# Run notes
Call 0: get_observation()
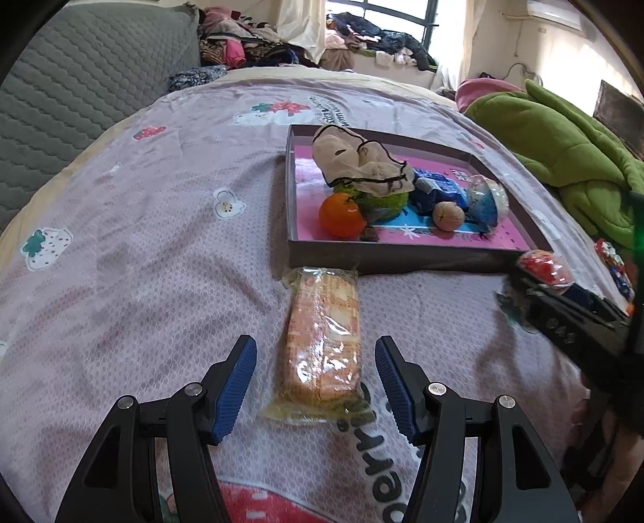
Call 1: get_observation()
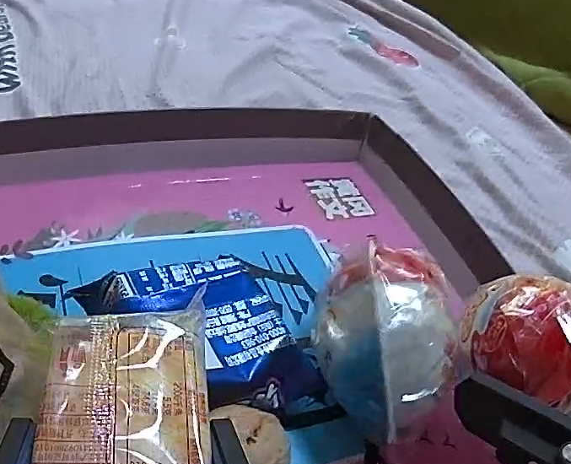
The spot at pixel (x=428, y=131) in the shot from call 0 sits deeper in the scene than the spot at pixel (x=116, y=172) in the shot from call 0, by 18.7 cm.
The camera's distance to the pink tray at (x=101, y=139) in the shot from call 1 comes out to 23.8 cm.
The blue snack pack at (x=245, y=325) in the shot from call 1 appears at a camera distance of 16.3 cm.
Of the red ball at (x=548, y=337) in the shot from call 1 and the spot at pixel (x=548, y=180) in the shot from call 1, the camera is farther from the spot at pixel (x=548, y=180) in the shot from call 1.
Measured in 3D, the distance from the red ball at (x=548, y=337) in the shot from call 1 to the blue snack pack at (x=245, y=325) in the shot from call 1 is 9.6 cm.
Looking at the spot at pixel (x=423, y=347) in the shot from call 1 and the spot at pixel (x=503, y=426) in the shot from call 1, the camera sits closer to the spot at pixel (x=503, y=426) in the shot from call 1.
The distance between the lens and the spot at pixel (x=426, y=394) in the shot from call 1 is 15.1 cm.
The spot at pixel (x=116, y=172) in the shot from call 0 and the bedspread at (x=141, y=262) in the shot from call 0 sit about 21.2 cm from each other.
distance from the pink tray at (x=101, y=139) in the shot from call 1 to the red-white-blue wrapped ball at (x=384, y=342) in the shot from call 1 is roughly 16.5 cm
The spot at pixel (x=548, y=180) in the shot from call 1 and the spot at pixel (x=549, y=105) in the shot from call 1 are 19.8 cm apart.
